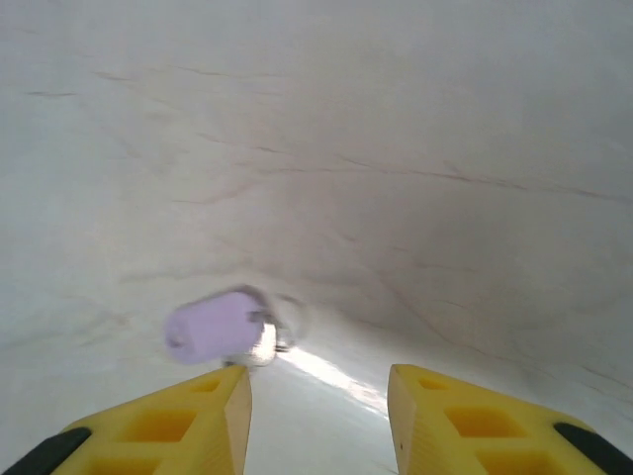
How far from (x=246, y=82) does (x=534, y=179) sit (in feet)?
0.331

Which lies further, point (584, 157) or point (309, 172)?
point (309, 172)

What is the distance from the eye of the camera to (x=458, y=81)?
11.6cm

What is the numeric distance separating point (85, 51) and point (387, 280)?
16.0 cm

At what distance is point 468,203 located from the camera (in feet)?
0.384

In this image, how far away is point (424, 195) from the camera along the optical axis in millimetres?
121

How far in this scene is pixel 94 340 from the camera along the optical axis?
0.174 m

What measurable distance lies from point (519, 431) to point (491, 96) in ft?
0.299

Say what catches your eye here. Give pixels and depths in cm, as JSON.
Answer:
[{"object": "pale tabletop", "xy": [415, 148], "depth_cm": 12.2}, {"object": "key", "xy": [213, 325], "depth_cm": 15.2}]

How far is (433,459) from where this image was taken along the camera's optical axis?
0.060 meters

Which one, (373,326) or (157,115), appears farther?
(157,115)

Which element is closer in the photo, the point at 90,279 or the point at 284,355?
the point at 284,355

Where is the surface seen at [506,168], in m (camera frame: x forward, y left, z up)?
(0.113, -0.057, 0.020)

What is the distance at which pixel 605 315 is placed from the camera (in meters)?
0.106

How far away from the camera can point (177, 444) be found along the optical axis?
60 millimetres

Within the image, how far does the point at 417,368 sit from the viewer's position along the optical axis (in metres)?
0.086

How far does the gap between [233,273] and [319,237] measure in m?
0.037

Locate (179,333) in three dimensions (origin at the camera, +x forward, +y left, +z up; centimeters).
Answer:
(15.7, 5.4, -3.9)
